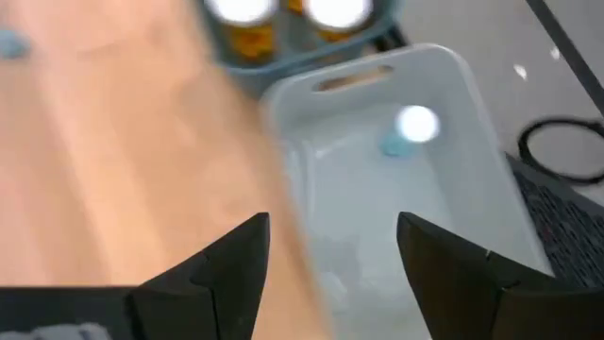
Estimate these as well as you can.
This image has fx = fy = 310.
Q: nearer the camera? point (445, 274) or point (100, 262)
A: point (445, 274)
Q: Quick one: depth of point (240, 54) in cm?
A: 27.4
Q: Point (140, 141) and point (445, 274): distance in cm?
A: 27.3
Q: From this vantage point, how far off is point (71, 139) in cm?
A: 27.1
